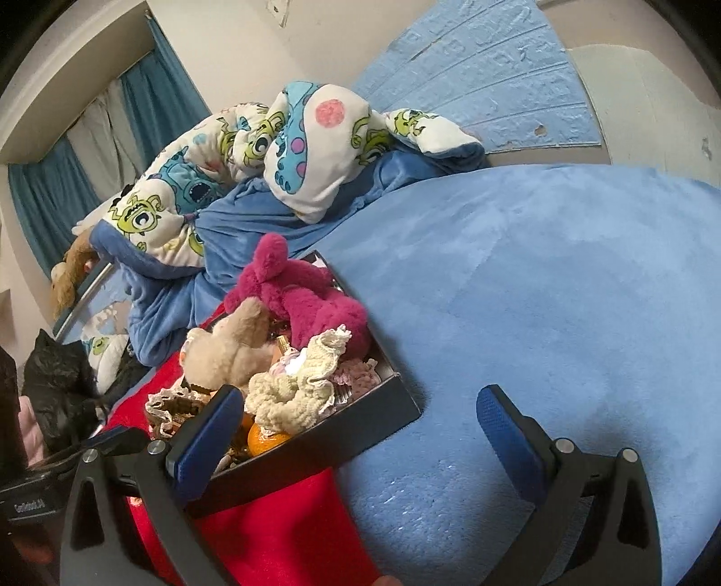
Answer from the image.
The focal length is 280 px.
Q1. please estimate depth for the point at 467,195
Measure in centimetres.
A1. Around 35.8 centimetres

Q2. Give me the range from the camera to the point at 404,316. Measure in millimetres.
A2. Around 223 millimetres

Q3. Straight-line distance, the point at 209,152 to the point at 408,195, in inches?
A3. Around 29.8 inches

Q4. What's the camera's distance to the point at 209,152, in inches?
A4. Around 30.7 inches

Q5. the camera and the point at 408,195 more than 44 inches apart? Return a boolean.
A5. False

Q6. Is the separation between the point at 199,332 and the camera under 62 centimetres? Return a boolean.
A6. True

